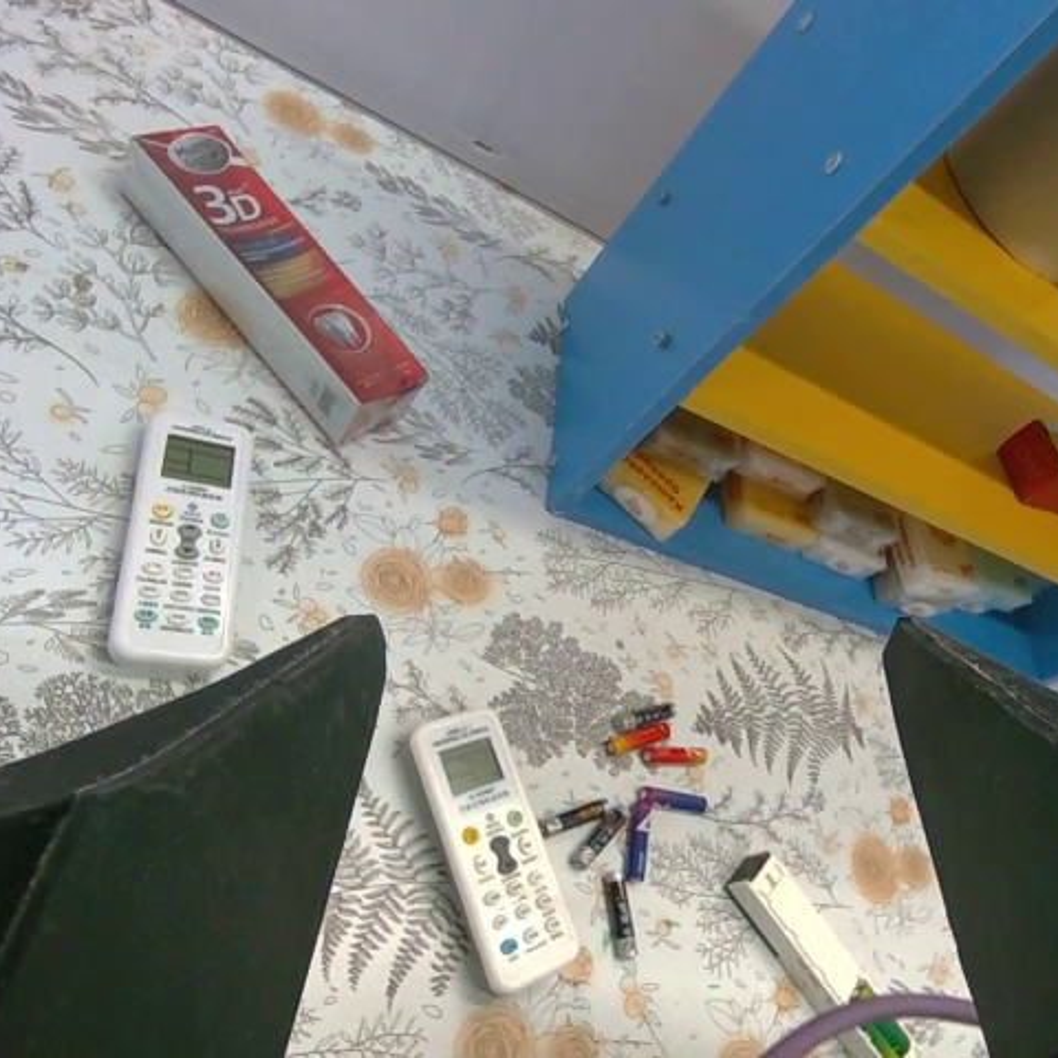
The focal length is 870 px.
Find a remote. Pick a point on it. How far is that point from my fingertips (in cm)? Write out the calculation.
Where the fingertips would meet: pixel (635, 641), depth ≈ 14.9 cm
Remote: pixel (492, 843), depth ≈ 41.3 cm
Forward = object depth - fingertip depth = 41.3 - 14.9 = 26.4 cm
Right of the fingertips ≈ -7.1 cm
Down from the fingertips ≈ 12.9 cm
Total distance = sqrt(forward^2 + right^2 + down^2) = sqrt(26.4^2 + (-7.1)^2 + 12.9^2) = 30.2 cm
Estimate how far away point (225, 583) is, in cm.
40.0
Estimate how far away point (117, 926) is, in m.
0.075
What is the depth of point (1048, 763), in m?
0.092
